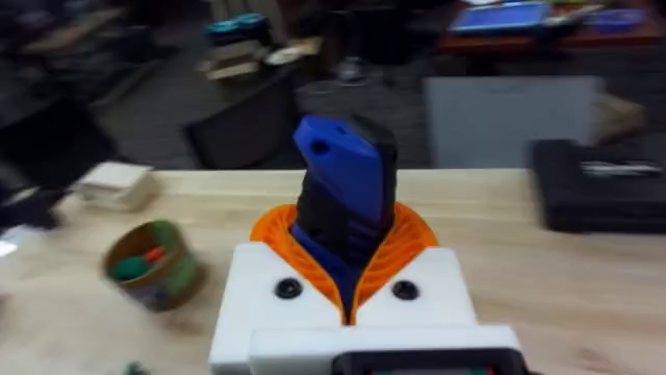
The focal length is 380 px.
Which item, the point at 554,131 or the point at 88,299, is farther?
the point at 554,131

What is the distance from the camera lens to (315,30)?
10.915ft

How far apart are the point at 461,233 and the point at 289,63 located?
2.854 m

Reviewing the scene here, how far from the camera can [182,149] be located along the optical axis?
105.90 inches

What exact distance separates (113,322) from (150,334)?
92 millimetres

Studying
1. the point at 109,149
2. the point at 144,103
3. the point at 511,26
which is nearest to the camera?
the point at 511,26

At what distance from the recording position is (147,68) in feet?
13.893

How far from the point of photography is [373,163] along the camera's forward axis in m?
0.150

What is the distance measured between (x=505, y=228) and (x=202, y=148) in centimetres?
99.7

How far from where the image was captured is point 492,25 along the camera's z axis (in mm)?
1413

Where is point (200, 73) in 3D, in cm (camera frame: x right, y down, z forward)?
(-136.3, -108.2, 378.6)

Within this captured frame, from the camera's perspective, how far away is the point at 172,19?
16.566 ft

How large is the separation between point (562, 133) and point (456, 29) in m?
0.575

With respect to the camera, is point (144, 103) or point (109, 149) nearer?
point (109, 149)

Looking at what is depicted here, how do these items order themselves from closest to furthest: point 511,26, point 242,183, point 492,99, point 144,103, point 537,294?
1. point 537,294
2. point 242,183
3. point 511,26
4. point 492,99
5. point 144,103

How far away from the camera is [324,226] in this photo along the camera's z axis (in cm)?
15.9

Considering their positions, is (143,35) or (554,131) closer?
(554,131)

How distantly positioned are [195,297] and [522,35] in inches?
53.09

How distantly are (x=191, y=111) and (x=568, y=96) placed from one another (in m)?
2.701

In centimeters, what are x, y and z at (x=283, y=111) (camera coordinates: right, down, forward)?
(-19.8, -25.8, 140.2)

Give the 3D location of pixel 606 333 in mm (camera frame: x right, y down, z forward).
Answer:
(332, 188, 470)

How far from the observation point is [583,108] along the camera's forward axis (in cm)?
138.5

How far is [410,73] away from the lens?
3.056 meters
